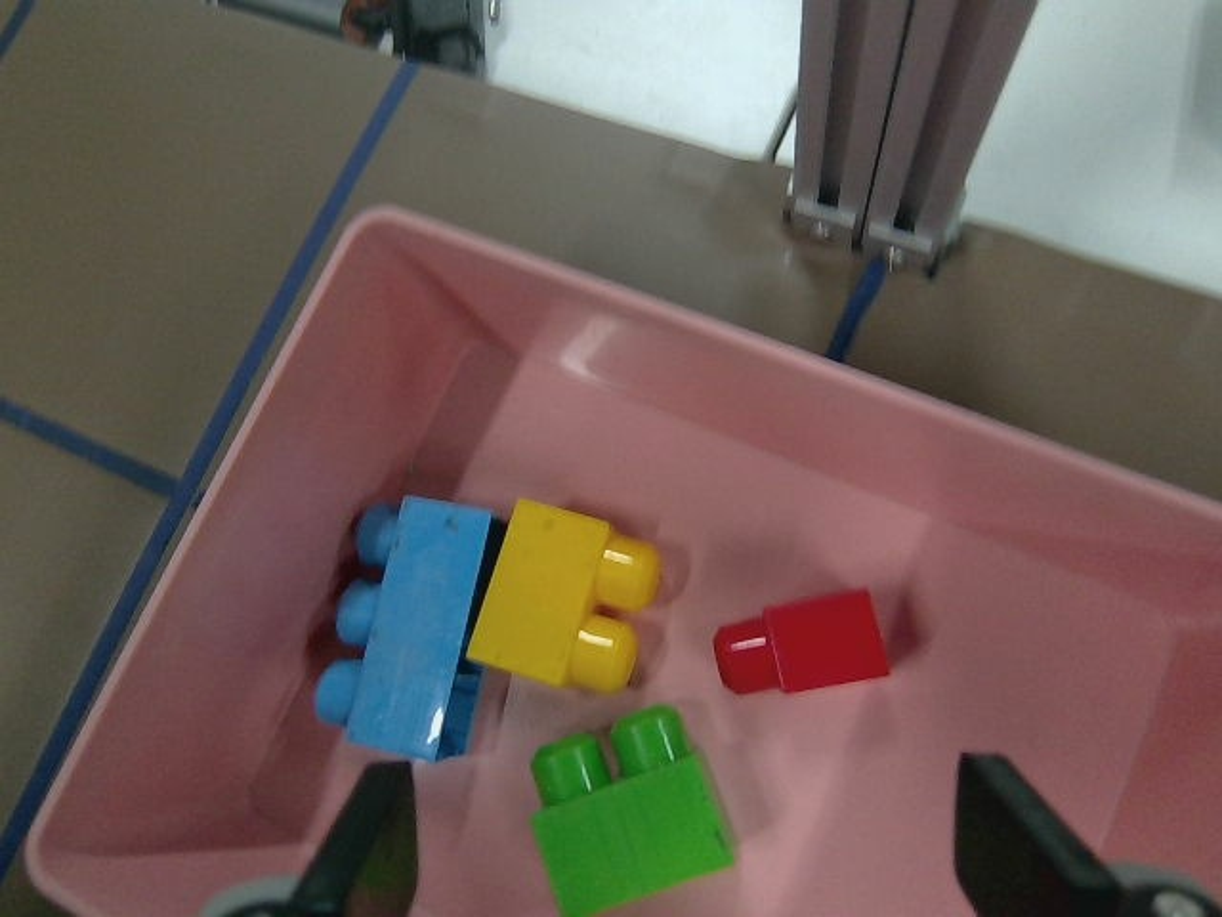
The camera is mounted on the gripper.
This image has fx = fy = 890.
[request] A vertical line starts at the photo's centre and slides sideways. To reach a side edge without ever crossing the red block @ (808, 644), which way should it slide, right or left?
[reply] Left
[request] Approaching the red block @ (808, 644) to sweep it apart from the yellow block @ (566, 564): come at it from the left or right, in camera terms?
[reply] Left
